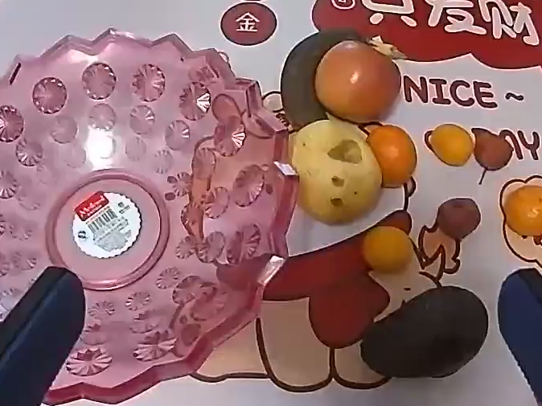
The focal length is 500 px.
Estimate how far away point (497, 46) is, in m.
0.490
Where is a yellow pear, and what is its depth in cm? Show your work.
Position in the image: (338, 171)
Edges: (325, 120), (348, 222)
Size in pixels = √((348 - 325)² + (222 - 120)²) = 105 px
True size ≈ 7.3 cm
Distance from the camera = focal length × true size / size in pixels = 500 × 7.3 / 105 = 34.8 cm
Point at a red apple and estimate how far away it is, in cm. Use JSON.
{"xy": [358, 80], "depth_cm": 38.0}
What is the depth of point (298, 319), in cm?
32.1
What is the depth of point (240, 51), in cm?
46.5
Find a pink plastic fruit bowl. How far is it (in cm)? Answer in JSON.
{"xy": [104, 207], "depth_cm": 35.9}
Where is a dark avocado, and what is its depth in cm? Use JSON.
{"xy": [424, 332], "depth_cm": 27.5}
